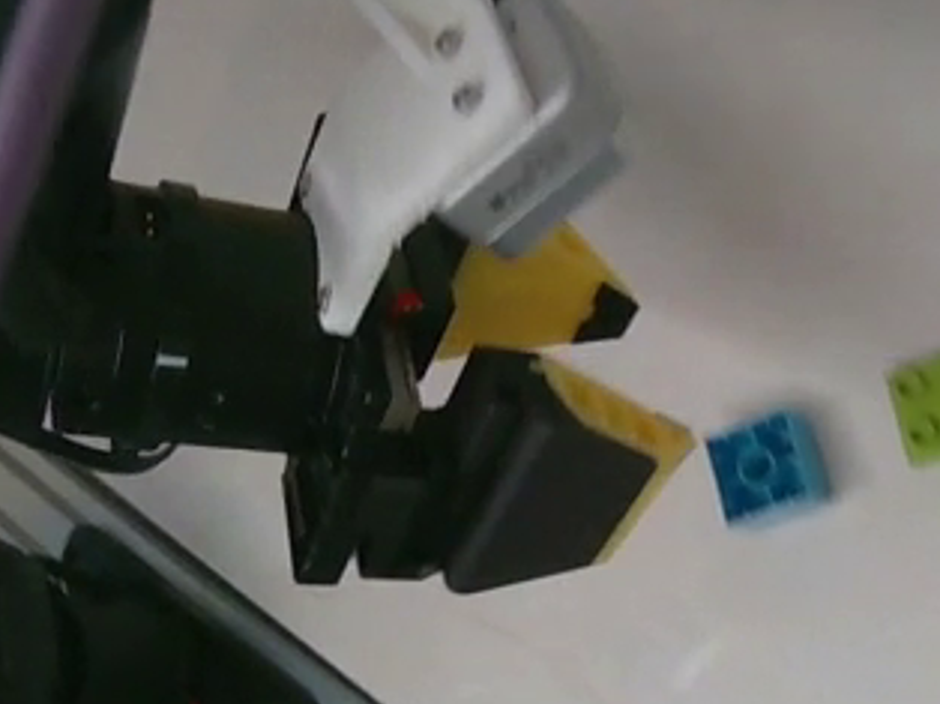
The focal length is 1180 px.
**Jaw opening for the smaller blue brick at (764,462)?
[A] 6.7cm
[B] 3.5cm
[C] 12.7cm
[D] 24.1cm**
B

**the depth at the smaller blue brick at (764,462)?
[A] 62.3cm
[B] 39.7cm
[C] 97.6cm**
B

